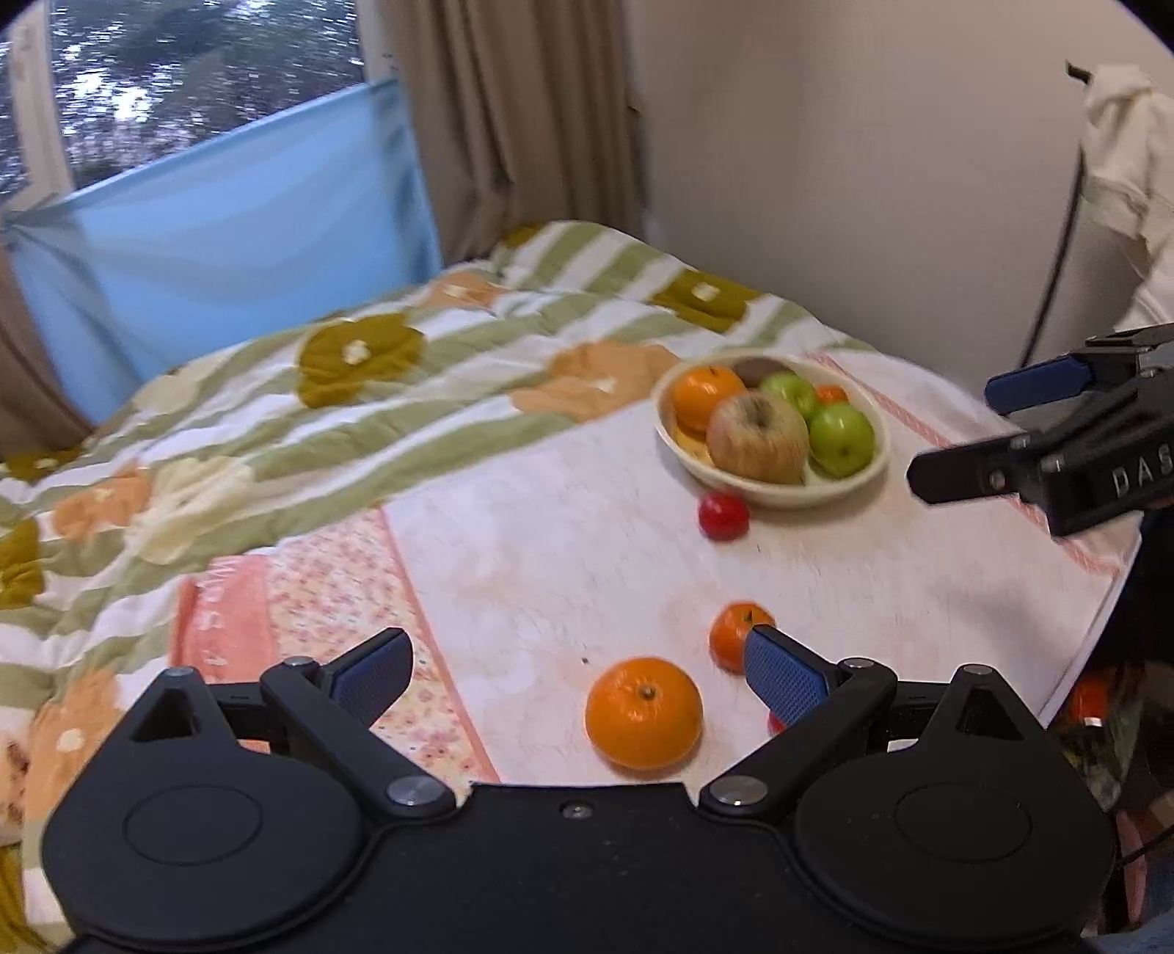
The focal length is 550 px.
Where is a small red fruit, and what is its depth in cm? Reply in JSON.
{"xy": [723, 514], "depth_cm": 35.9}
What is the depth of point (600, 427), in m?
0.475
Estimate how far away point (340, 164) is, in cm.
114.2
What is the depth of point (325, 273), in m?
1.290
